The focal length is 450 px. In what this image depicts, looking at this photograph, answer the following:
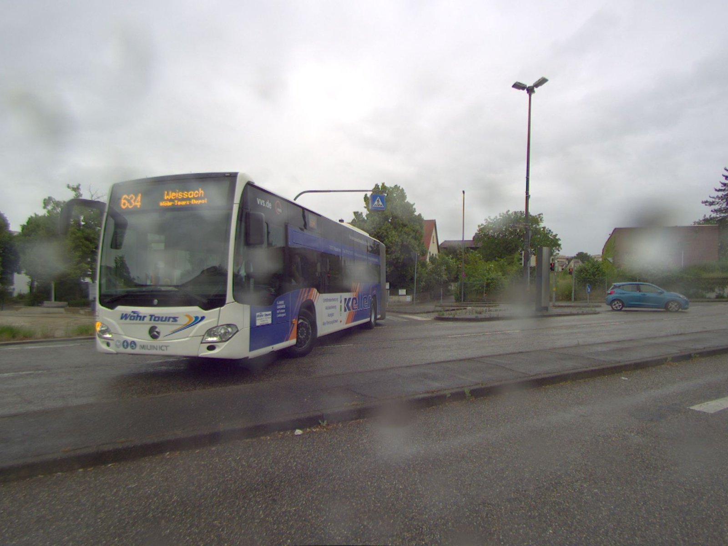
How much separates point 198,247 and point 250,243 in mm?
796

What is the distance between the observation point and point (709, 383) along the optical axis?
6.58 meters

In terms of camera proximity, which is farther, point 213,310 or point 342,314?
point 342,314

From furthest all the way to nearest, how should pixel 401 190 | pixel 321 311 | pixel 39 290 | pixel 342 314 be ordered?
pixel 39 290 → pixel 401 190 → pixel 342 314 → pixel 321 311

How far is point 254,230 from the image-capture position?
6569 millimetres

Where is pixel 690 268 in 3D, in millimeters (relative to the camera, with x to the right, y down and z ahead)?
(28898, -374, 41032)

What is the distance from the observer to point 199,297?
6544 mm

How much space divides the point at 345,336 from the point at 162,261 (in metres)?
5.41

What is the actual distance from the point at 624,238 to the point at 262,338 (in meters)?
80.1

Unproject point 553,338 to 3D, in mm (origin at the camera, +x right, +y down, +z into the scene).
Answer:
(4638, 1541, 11192)

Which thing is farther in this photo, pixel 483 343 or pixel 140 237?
pixel 483 343

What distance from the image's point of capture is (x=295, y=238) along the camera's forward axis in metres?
8.02

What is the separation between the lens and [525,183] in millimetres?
20822

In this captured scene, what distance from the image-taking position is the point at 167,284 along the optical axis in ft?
21.9

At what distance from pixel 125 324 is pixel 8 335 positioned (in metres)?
6.60

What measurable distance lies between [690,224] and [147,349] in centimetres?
8311

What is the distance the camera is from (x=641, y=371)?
727 centimetres

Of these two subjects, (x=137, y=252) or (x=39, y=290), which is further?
(x=39, y=290)

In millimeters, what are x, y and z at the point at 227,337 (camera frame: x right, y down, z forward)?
(-1967, 883, 6340)

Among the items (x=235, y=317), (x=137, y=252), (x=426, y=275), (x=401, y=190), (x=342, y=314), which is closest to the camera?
(x=235, y=317)

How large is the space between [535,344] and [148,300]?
7857 millimetres

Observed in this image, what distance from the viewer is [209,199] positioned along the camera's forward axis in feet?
21.6

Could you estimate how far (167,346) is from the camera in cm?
641
